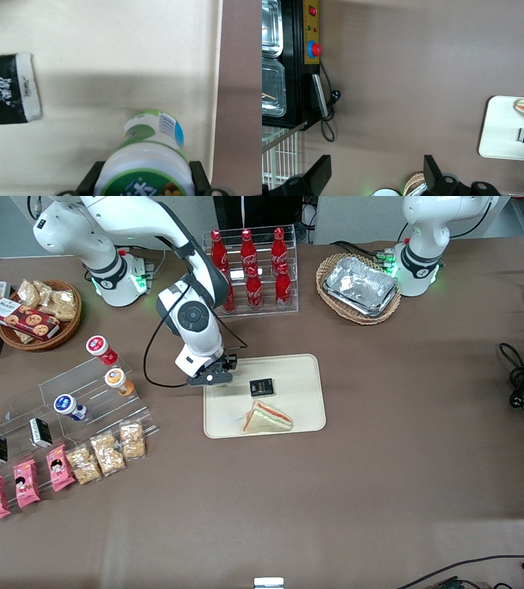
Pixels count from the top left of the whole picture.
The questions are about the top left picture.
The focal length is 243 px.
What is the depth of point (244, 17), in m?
0.200
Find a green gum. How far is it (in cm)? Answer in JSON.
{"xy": [145, 188], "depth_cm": 12.3}
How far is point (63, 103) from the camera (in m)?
0.210
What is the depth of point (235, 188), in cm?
23.4
